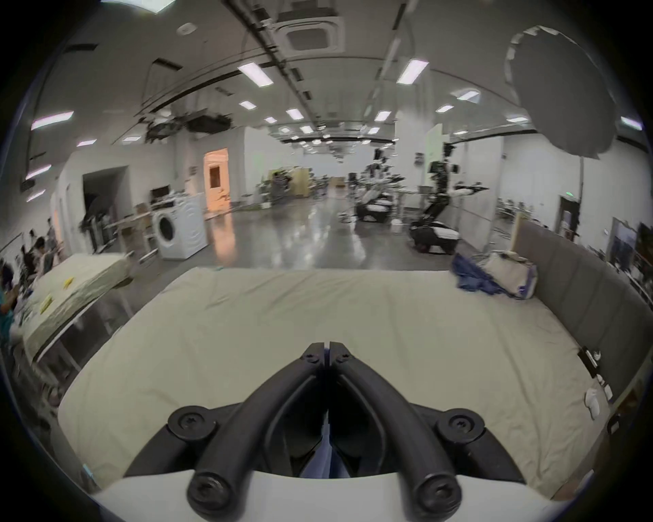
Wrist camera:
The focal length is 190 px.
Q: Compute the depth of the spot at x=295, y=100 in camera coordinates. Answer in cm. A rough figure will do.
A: 522 centimeters.
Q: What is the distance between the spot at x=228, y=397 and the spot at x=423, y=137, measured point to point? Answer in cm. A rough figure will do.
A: 666 centimeters.
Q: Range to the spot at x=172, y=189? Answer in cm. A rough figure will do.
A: 535 centimeters.
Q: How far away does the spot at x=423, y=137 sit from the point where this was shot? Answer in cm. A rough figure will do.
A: 456 centimeters.
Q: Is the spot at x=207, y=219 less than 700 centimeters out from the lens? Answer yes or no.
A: Yes.
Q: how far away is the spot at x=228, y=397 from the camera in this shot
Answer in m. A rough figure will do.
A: 0.35 meters.
